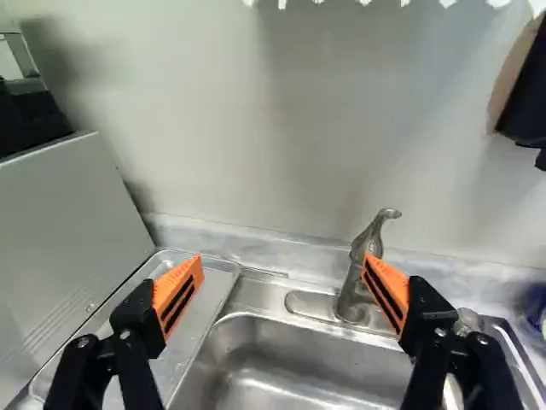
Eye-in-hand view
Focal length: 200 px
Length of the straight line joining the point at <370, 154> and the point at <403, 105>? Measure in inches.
Approximately 3in
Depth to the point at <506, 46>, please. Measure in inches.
Approximately 9in
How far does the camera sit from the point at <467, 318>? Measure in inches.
Approximately 14in
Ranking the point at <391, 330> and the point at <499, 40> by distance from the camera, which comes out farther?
The point at <391, 330>
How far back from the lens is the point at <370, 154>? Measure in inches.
Approximately 13in
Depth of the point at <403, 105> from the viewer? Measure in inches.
Approximately 11in
